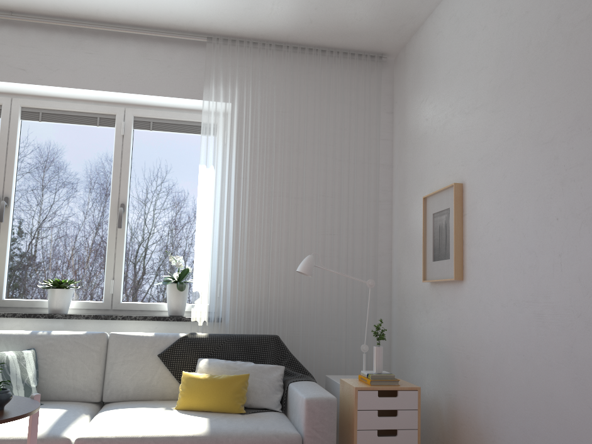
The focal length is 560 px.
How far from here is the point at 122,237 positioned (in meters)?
3.95

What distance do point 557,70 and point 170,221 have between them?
2740mm

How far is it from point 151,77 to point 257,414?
240cm

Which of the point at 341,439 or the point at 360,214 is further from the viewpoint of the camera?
the point at 360,214

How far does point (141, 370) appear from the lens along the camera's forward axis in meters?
3.26

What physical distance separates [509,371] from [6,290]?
322 centimetres

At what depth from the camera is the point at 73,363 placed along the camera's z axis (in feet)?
10.5

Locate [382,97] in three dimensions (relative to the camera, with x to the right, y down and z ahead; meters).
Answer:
(0.65, -0.94, 4.20)

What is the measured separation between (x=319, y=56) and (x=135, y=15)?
1280mm

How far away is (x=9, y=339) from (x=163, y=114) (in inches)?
72.9

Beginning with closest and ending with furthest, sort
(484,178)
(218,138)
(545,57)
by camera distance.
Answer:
(545,57), (484,178), (218,138)

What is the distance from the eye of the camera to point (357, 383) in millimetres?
2901

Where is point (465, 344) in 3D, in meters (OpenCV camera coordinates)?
(0.88, 0.63, 2.86)

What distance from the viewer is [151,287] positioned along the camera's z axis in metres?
3.98

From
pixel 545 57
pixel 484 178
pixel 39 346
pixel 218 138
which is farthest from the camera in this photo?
pixel 218 138

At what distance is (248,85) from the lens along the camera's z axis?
12.9 feet

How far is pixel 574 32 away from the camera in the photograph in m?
2.16

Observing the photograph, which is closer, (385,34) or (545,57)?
(545,57)

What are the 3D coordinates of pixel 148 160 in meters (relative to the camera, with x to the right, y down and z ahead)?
(-1.08, -0.45, 4.09)

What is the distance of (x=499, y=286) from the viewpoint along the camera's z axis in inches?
101

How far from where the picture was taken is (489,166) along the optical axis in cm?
274

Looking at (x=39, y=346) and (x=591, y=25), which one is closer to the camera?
(x=591, y=25)

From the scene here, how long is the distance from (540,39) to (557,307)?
3.71ft
